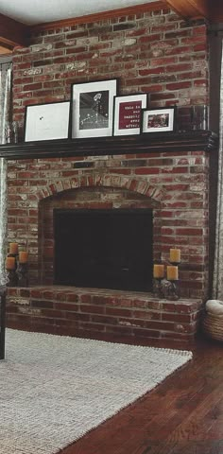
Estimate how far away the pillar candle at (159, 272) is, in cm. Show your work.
Edges: (158, 264), (158, 279)
Actual span ≈ 11.9 cm
Span in the image = 279 - 264 = 15 px
Focal length ≈ 540 px
Distance = focal length × actual span / span in the image = 540 × 11.9 / 15 = 428.4 cm
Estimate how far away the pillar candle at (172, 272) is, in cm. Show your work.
Edges: (172, 265), (172, 281)
Actual span ≈ 12.5 cm
Span in the image = 281 - 265 = 16 px
Distance = focal length × actual span / span in the image = 540 × 12.5 / 16 = 421.9 cm
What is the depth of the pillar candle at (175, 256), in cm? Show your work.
Edges: (175, 248), (175, 263)
Actual span ≈ 12.1 cm
Span in the image = 263 - 248 = 15 px
Distance = focal length × actual span / span in the image = 540 × 12.1 / 15 = 435.6 cm
